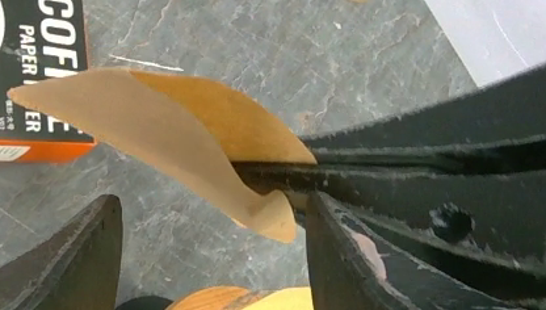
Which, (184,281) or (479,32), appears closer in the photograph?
(184,281)

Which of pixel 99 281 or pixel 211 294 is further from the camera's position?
pixel 211 294

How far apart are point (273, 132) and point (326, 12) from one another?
1.621 feet

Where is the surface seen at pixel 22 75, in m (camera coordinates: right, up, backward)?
(-0.172, 0.055, -0.374)

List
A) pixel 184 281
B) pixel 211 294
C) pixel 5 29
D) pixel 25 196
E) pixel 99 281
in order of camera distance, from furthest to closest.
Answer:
pixel 184 281
pixel 25 196
pixel 5 29
pixel 211 294
pixel 99 281

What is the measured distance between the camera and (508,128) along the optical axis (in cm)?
12.5

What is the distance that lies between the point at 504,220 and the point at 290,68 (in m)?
0.48

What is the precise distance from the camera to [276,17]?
58.8 centimetres

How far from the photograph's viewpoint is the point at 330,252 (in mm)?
116

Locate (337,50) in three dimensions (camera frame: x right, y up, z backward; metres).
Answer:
(0.069, 0.113, -0.622)

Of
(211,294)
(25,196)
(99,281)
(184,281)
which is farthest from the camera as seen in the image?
(184,281)

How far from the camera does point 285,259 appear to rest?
0.53 metres

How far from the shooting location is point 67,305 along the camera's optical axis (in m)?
0.09

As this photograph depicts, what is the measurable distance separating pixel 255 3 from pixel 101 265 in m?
0.49

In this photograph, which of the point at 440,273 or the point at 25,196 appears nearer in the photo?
the point at 440,273

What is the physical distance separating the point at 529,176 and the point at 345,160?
48 mm

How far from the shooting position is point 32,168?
0.43 meters

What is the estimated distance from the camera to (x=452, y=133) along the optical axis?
136 mm

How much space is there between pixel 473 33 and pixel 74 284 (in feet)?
2.34

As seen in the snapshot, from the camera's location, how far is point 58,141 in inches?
15.15

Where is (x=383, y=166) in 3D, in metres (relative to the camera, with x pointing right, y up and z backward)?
(0.028, -0.003, -0.147)

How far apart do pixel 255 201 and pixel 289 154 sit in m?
0.02

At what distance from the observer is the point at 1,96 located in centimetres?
36.1
